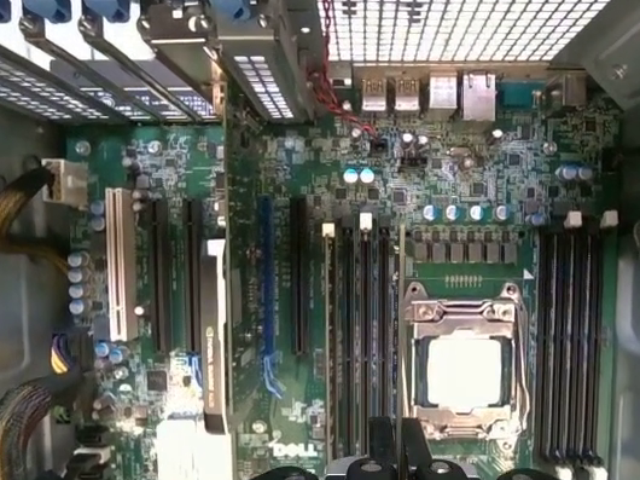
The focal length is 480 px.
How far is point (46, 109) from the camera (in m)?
0.24
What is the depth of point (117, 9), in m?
0.15
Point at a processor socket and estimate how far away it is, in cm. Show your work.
Pixel: (469, 386)
Endpoints: (465, 300), (467, 436)
Span in pixels = √((467 − 465)² + (436 − 300)²) = 136 px
Actual span ≈ 8.0 cm
Distance = focal length × actual span ÷ span in pixels = 480 × 8.0 ÷ 136 = 28.2 cm
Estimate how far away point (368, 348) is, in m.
0.28
